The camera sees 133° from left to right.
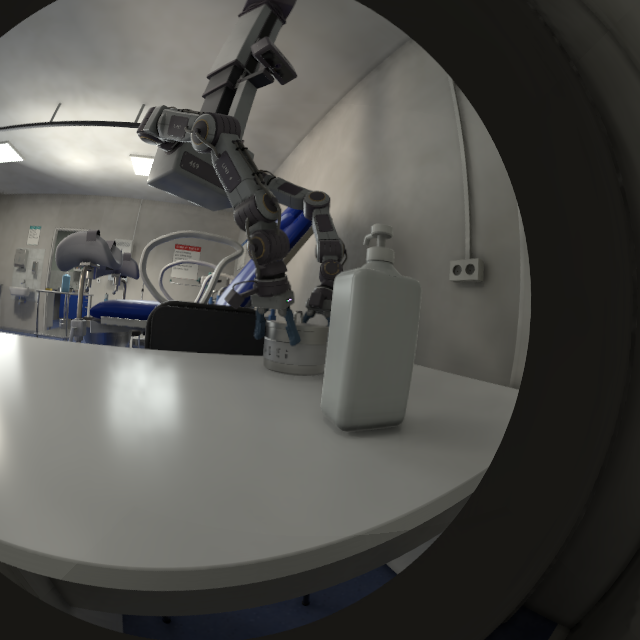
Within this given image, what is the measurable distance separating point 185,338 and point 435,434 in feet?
2.500

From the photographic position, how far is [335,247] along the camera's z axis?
2.409 feet

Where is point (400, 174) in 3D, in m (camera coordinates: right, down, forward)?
(0.394, -0.712, 1.181)

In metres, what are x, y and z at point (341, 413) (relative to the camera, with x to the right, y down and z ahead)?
(0.023, 0.101, 0.285)

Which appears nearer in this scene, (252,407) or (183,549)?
(183,549)

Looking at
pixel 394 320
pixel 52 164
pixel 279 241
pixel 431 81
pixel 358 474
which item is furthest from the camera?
pixel 52 164

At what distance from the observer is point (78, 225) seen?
349.4cm

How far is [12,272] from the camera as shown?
2813mm

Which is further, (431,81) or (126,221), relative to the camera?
(126,221)

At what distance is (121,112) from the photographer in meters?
1.675

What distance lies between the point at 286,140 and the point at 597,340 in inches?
124.07

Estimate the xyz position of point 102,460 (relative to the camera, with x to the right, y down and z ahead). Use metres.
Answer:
(-0.169, 0.109, 0.147)

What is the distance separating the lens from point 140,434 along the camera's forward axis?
206 mm

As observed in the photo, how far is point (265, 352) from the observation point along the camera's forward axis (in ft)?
1.918

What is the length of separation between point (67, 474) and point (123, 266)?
4.397 ft

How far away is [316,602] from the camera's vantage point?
1.739 ft

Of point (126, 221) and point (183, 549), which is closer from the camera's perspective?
point (183, 549)

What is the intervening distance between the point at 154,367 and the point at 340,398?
367 millimetres

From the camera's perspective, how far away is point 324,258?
731 millimetres

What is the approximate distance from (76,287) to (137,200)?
14.093 ft

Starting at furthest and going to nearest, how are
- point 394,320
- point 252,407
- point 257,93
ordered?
1. point 257,93
2. point 252,407
3. point 394,320

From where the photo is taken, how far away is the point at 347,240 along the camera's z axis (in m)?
1.572

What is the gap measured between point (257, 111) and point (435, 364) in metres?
2.547
